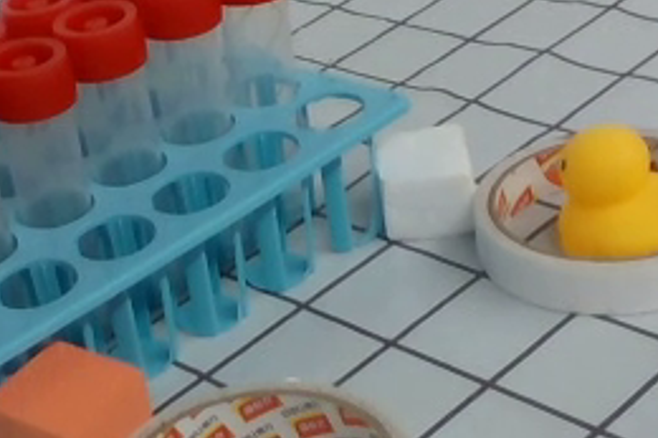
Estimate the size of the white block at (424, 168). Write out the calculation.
Actual span ≈ 3.9 cm
Endpoints: (419, 131), (433, 236)
Span in the image = √((433 − 419)² + (236 − 131)²) = 106 px
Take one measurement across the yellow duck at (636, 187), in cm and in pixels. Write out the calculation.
Actual span ≈ 4.3 cm
Endpoints: (636, 132), (636, 256)
Span in the image = 256 − 132 = 124 px
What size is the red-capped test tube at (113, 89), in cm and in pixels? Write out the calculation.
Actual span ≈ 6.1 cm
Endpoints: (90, 0), (137, 181)
Span in the image = √((137 − 90)² + (181 − 0)²) = 187 px
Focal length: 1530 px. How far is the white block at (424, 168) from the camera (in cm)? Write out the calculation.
Depth = focal length × actual span / span in the image = 1530 × 3.9 / 106 = 56.3 cm
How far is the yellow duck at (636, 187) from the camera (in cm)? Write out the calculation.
Depth = focal length × actual span / span in the image = 1530 × 4.3 / 124 = 53.1 cm
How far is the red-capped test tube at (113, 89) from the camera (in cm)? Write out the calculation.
Depth = focal length × actual span / span in the image = 1530 × 6.1 / 187 = 49.9 cm
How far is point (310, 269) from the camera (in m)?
0.549
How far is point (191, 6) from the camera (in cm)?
49.9
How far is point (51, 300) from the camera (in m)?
0.483
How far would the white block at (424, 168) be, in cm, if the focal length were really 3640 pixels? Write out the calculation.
Depth = focal length × actual span / span in the image = 3640 × 3.9 / 106 = 133.9 cm
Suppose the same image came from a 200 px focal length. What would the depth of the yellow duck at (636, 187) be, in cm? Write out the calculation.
Depth = focal length × actual span / span in the image = 200 × 4.3 / 124 = 6.9 cm
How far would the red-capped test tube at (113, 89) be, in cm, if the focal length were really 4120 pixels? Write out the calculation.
Depth = focal length × actual span / span in the image = 4120 × 6.1 / 187 = 134.4 cm
